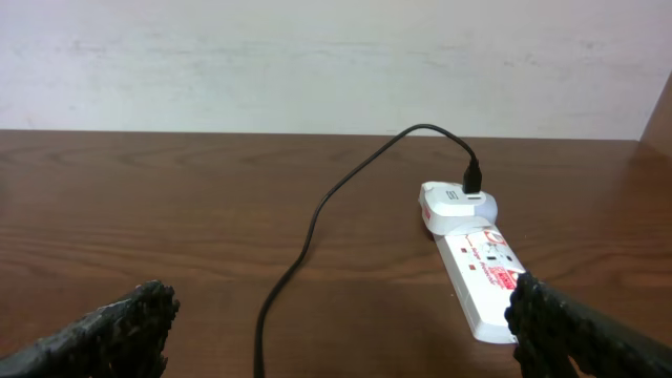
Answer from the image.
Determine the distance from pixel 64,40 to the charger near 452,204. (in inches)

24.8in

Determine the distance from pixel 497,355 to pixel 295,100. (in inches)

18.6in

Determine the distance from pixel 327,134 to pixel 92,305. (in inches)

16.5in

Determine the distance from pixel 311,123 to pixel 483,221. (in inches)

14.5in

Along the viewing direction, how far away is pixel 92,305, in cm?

29.3cm

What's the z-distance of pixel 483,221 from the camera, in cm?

32.7cm

